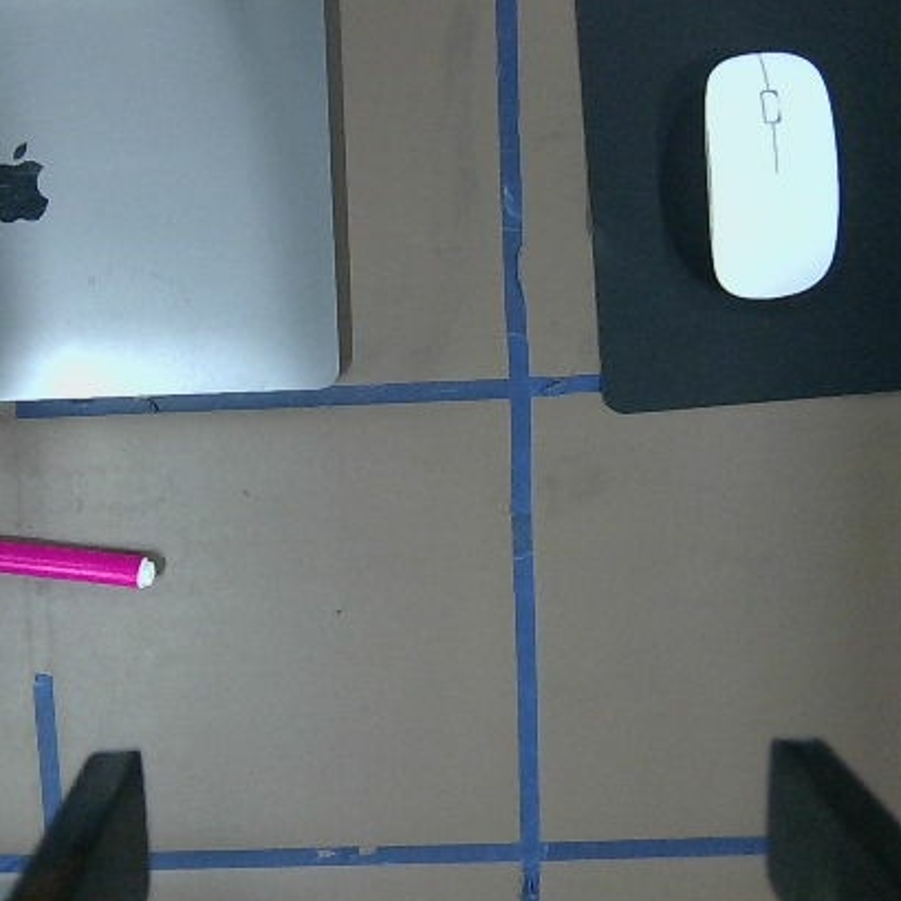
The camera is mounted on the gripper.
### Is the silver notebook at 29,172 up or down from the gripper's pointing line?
up

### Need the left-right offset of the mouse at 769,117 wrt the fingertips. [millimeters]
162 mm right

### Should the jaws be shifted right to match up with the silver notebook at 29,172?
no

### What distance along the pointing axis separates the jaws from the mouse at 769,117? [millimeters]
roughly 317 mm

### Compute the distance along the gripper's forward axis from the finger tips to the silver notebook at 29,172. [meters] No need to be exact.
roughly 0.34 m

